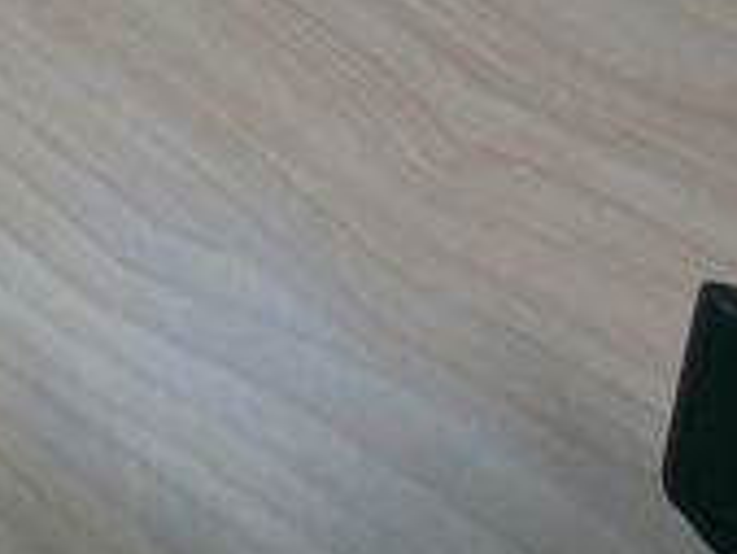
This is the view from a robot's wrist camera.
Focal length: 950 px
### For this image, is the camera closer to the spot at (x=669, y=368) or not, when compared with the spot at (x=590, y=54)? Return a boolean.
true

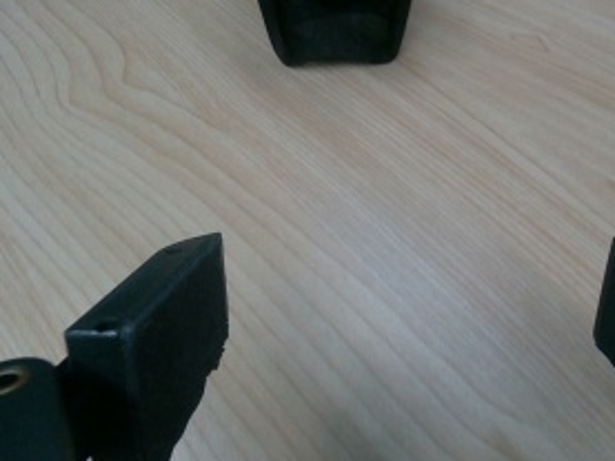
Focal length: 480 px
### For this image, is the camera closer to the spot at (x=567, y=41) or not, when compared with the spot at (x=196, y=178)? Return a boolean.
false

